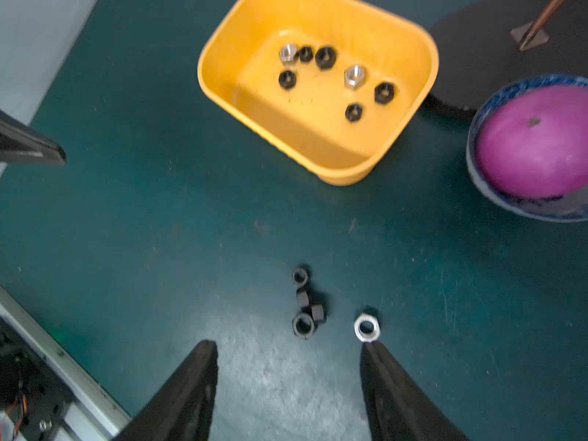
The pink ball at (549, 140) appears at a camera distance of 19.3 centimeters.
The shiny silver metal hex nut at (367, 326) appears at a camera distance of 26.0 centimeters.
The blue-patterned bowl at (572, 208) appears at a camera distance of 20.9 centimeters.
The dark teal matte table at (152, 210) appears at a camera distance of 34.4 centimeters.
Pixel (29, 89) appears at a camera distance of 42.6 centimeters.
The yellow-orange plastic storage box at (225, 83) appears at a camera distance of 32.1 centimeters.
